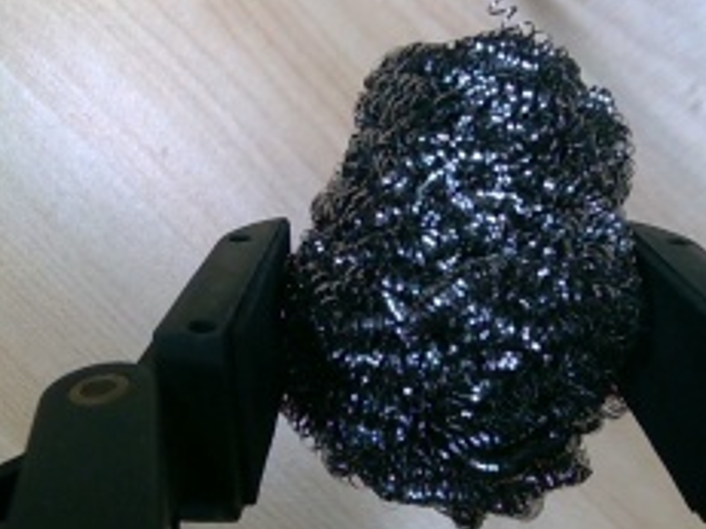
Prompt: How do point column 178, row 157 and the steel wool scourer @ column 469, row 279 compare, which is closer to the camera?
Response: steel wool scourer @ column 469, row 279

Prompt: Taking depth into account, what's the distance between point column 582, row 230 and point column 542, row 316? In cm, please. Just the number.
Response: 1.2

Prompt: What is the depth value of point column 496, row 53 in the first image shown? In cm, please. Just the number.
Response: 8.2

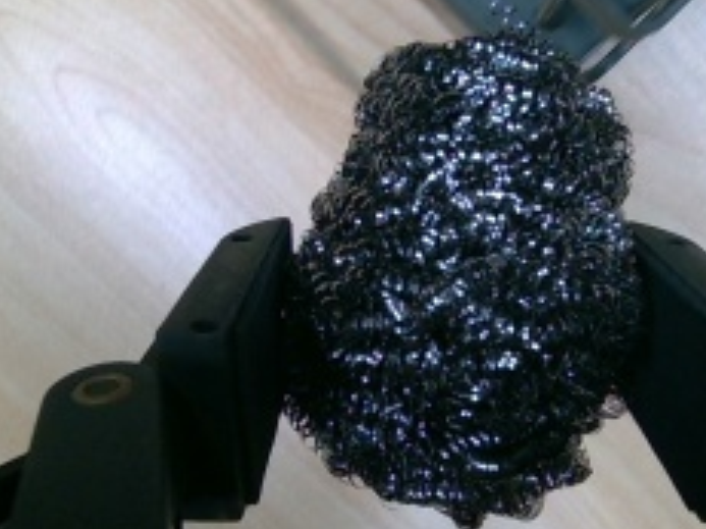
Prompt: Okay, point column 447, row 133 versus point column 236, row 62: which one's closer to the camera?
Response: point column 447, row 133

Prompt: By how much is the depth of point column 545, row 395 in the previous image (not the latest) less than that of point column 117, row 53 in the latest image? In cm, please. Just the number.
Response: 15.8

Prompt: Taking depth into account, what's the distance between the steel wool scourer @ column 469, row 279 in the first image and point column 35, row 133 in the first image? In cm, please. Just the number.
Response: 15.7

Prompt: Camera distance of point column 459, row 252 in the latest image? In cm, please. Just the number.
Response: 7.9

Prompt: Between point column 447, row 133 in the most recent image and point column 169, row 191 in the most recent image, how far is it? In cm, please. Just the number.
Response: 17.6

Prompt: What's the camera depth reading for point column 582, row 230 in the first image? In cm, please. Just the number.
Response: 8.0

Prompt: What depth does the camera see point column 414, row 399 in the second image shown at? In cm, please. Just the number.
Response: 8.0

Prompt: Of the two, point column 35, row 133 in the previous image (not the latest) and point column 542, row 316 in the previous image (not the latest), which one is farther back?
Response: point column 35, row 133 in the previous image (not the latest)

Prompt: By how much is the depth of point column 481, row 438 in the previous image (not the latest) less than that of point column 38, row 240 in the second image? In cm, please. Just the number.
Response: 17.1

